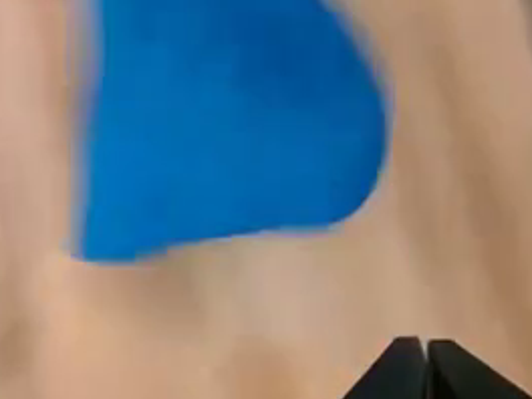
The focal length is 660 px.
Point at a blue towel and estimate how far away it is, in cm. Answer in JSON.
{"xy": [236, 134], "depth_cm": 40.3}
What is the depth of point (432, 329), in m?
0.418
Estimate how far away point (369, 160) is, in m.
0.425
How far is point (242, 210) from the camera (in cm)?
39.6
